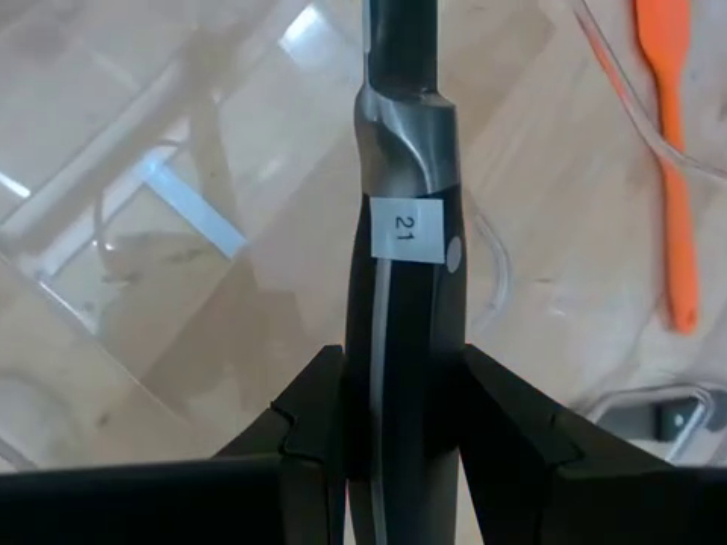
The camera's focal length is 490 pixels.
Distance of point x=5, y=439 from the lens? 5.9 inches.
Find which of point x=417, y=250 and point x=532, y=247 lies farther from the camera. Point x=532, y=247.
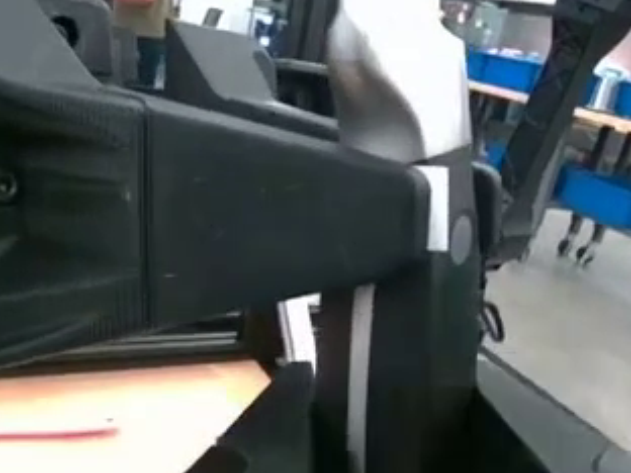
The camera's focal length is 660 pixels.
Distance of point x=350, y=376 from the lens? 3.3 inches.
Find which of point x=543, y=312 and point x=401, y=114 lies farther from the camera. Point x=543, y=312.
